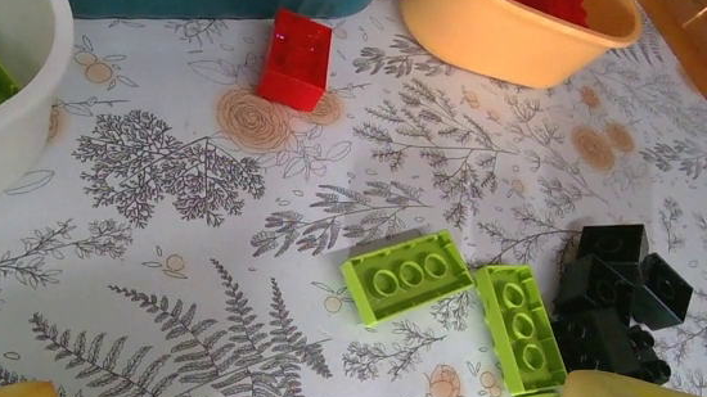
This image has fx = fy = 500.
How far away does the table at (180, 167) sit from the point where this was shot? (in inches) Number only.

9.2

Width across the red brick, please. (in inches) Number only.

1.3

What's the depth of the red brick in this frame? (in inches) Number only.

10.3

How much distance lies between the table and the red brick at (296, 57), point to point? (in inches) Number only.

3.4

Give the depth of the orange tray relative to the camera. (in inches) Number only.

12.1

